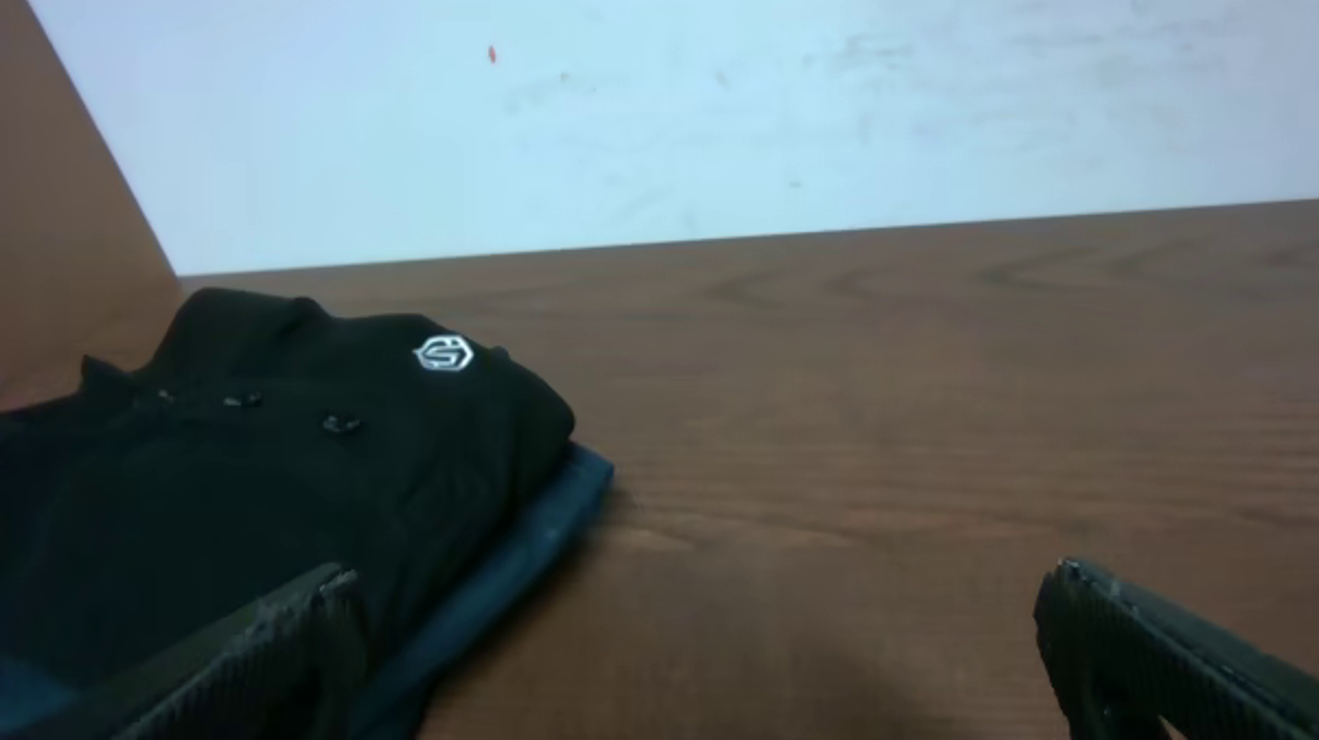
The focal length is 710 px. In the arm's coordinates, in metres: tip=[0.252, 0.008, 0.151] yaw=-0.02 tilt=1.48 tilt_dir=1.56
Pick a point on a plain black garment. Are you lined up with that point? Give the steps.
Plain black garment: at (285, 454)
Spot straight below the gripper: below the picture
Offset right in the picture ≈ -0.140 m
Offset up in the picture ≈ 0.113 m
Picture right, in the arm's axes = (cos(yaw), sin(yaw)) = (cos(-0.02), sin(-0.02)) = (1.000, -0.020)
Picture up, in the arm's axes = (-sin(yaw), cos(yaw)) = (0.020, 1.000)
Move = offset right * picture right + offset up * picture up = -0.140 * (1.000, -0.020) + 0.113 * (0.020, 1.000) = (-0.138, 0.116) m
New position = tip + move = (0.252, 0.008) + (-0.138, 0.116) = (0.114, 0.124) m
Length of the move = sqrt((-0.138)^2 + 0.116^2) = 0.180 m
Lined up (within 0.02 m)? 0.180 >= 0.02, so no
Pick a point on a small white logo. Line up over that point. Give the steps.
Small white logo: at (445, 353)
Spot straight below the gripper: below the picture
Offset right in the picture ≈ -0.107 m
Offset up in the picture ≈ 0.173 m
Picture right, in the arm's axes = (cos(yaw), sin(yaw)) = (cos(-0.02), sin(-0.02)) = (1.000, -0.020)
Picture up, in the arm's axes = (-sin(yaw), cos(yaw)) = (0.020, 1.000)
Move = offset right * picture right + offset up * picture up = -0.107 * (1.000, -0.020) + 0.173 * (0.020, 1.000) = (-0.104, 0.175) m
New position = tip + move = (0.252, 0.008) + (-0.104, 0.175) = (0.148, 0.183) m
Length of the move = sqrt((-0.104)^2 + 0.175^2) = 0.204 m
Lined up before the move (within 0.02 m)? 0.204 >= 0.02, so no
